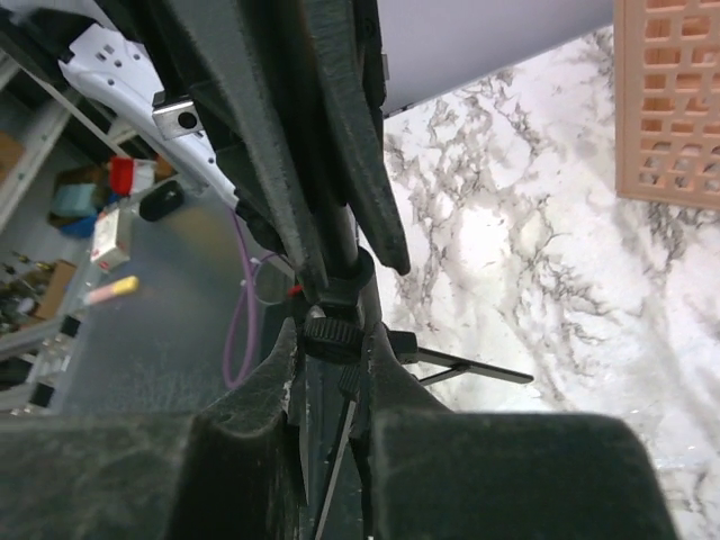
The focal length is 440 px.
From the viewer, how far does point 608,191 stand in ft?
1.415

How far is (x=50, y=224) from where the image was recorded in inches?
94.39

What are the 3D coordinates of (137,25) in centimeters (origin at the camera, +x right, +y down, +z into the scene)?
(-6.5, -7.2, 12.6)

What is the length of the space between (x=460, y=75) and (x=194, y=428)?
71.7cm

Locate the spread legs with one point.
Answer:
(467,366)

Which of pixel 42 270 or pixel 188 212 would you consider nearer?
pixel 188 212

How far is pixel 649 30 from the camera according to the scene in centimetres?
28.7

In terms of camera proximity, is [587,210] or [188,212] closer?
[587,210]

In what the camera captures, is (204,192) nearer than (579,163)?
No

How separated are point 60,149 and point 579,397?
2.998 meters

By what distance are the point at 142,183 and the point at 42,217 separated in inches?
27.25

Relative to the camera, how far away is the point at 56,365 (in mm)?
688

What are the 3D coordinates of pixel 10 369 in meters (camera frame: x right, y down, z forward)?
(-0.633, 0.173, 0.781)

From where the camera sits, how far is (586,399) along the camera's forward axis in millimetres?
340

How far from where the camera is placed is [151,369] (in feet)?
1.909

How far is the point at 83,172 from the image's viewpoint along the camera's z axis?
2.453m

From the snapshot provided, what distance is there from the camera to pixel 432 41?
2.050ft

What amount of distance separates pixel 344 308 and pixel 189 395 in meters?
0.461
